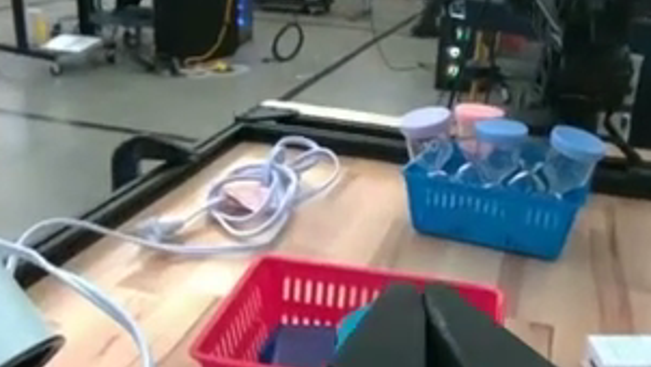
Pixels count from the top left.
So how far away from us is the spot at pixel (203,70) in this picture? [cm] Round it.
436cm

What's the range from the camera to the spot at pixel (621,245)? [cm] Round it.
60cm

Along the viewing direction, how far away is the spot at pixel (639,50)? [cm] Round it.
98cm

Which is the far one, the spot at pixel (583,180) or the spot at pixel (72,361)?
the spot at pixel (583,180)

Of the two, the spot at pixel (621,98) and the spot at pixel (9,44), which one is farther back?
the spot at pixel (9,44)

